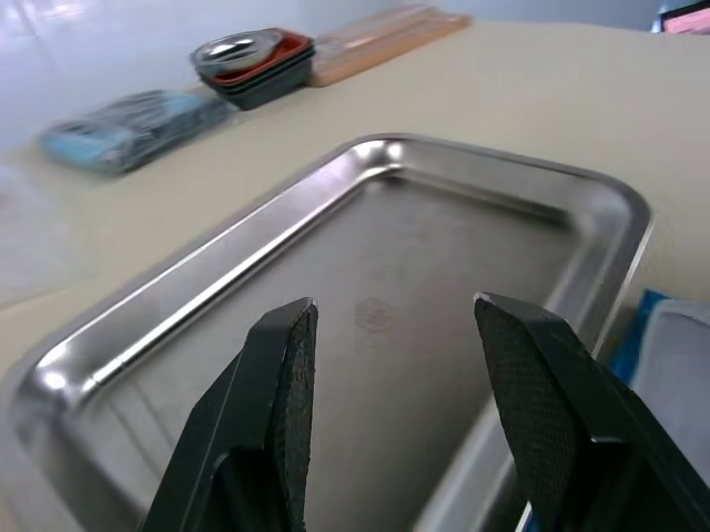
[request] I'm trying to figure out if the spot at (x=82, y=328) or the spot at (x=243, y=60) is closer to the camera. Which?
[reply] the spot at (x=82, y=328)
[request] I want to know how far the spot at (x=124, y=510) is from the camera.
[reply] 15.8 centimeters
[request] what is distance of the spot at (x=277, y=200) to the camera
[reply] 28.4 centimeters
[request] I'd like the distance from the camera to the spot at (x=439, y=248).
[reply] 25.5 centimeters
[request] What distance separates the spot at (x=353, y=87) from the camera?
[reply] 51.5 centimeters
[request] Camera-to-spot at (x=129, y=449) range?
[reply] 18.1 centimeters
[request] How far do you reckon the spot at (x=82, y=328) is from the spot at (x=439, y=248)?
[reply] 19.1 centimeters
